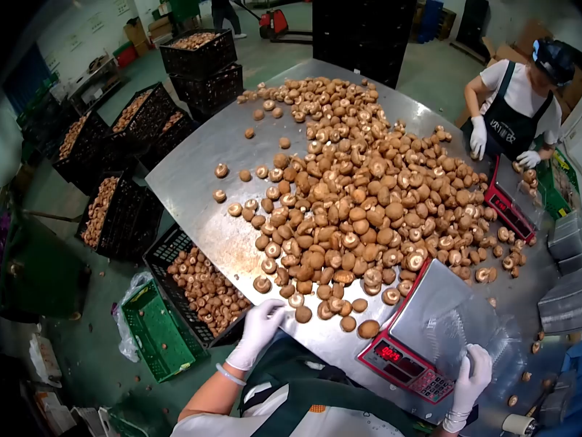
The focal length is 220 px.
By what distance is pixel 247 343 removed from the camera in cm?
38.9

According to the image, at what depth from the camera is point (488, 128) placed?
0.667 metres

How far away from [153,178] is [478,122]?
56.11 inches

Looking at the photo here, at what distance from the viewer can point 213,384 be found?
325 mm

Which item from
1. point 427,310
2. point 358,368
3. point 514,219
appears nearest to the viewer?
point 427,310

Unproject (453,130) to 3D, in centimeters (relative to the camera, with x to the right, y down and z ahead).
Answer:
(76.2, -43.2, 80.3)

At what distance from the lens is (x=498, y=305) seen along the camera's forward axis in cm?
47.8

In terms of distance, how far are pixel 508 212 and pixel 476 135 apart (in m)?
0.359

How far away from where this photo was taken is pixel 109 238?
1.097m

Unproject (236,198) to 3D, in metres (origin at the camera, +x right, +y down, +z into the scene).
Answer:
(-0.175, -0.066, 0.706)

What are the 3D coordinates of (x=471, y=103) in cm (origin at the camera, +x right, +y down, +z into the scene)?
(84.0, -56.0, 69.7)

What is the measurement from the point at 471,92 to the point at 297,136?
890mm

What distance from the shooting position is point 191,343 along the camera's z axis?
1.124 meters

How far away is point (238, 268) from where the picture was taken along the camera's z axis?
24.11 inches

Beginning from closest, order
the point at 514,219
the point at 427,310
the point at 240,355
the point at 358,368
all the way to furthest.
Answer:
the point at 240,355 → the point at 427,310 → the point at 358,368 → the point at 514,219

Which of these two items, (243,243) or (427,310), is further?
(243,243)

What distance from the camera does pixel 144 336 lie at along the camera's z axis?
1.215 meters

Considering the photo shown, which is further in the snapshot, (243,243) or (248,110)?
(248,110)

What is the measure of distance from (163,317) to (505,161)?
7.548 ft

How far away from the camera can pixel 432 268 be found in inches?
17.82

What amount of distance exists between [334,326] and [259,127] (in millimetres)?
759

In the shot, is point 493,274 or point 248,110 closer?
point 493,274

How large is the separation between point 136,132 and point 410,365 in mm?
1969
